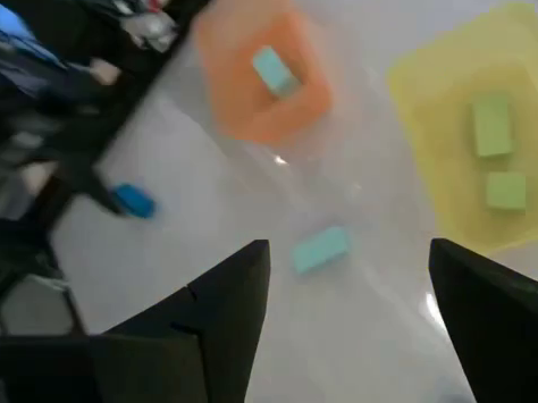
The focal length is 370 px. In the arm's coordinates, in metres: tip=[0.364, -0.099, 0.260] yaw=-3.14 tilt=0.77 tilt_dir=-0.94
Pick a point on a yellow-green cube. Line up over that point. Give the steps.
Yellow-green cube: at (505, 182)
Spot straight below the gripper: (482, 281)
Error right in the image ≈ 0.030 m
Error up in the image ≈ 0.080 m
Image right, in the arm's axes = (cos(yaw), sin(yaw)) = (cos(-3.14), sin(-3.14)) = (-1.000, -0.002)
Image up, in the arm's axes = (-sin(yaw), cos(yaw)) = (0.002, -1.000)
Move = error right * image right + error up * image up = 0.030 * (-1.000, -0.002) + 0.080 * (0.002, -1.000) = (-0.030, -0.080) m
Target = tip + move = (0.364, -0.099) + (-0.030, -0.080) = (0.334, -0.179) m
Distance to move = sqrt((-0.030)^2 + (-0.080)^2) = 0.085 m
Already lined up (within 0.02 m)? 0.085 >= 0.02, so no
